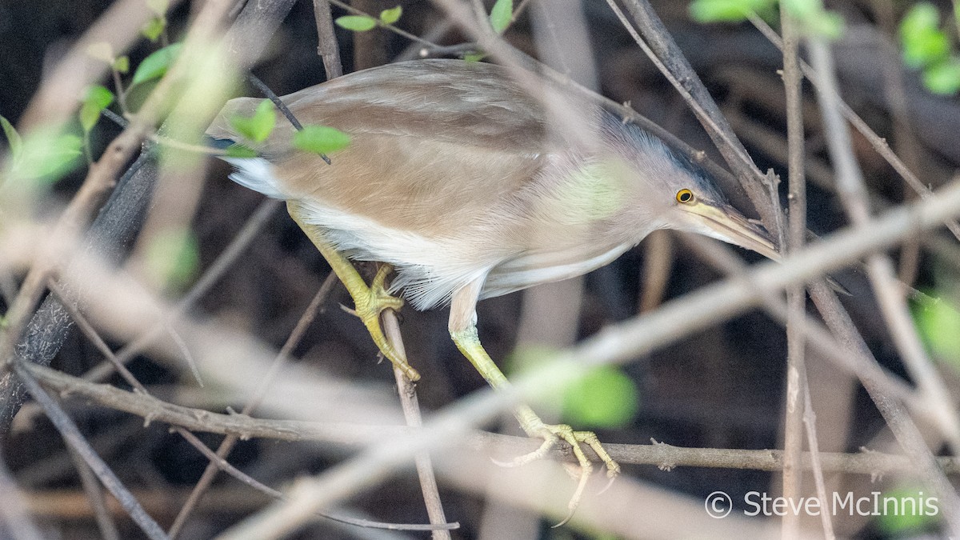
The straight-line distance between the yellow bittern seen at (472,198) and the thin branch seen at (251,404) is 6 inches.
The straight-line distance between the surface at (482,139) and the surface at (338,113) is 3 inches.
The straight-line distance between the surface at (613,71) and the surface at (466,257) is 10 inches.
The range from the camera to the yellow bittern seen at (472,198) is 26 inches.
The thin branch seen at (251,404) has a depth from the camera of 25 inches.
The depth gap between the surface at (482,139) and the farther surface at (613,71) is 9 inches.
The camera is separated from the surface at (466,257) by 27 inches.
In camera coordinates, the surface at (338,113) has a depth of 25 inches.
